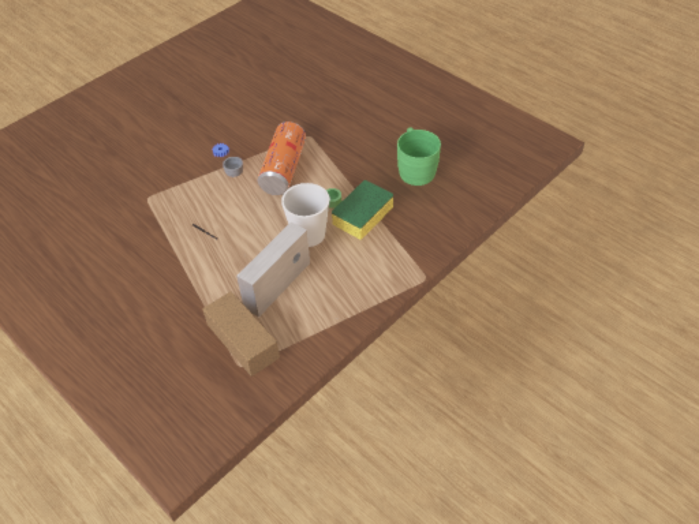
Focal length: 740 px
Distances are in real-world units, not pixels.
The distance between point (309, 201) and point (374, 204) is 4.1in.
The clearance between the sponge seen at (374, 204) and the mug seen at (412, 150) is 2.2in.
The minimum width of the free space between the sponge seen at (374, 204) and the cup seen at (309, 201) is 0.5in.
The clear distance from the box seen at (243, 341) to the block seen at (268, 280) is 0.4in.
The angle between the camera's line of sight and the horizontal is 50 deg.
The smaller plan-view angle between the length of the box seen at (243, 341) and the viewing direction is 37 deg.
